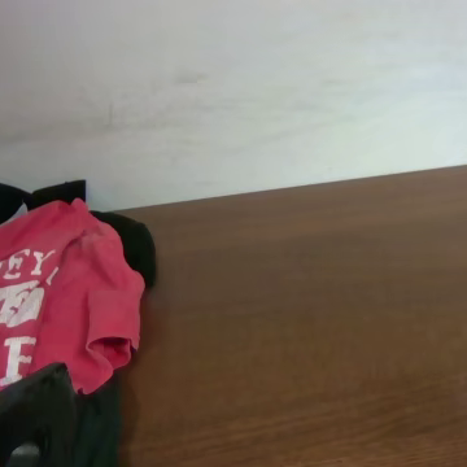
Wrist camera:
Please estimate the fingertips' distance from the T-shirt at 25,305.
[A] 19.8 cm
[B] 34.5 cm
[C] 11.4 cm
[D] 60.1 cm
[B]
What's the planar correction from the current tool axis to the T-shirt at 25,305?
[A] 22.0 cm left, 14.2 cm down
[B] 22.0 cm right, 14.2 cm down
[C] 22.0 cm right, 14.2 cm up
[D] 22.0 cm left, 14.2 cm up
[A]
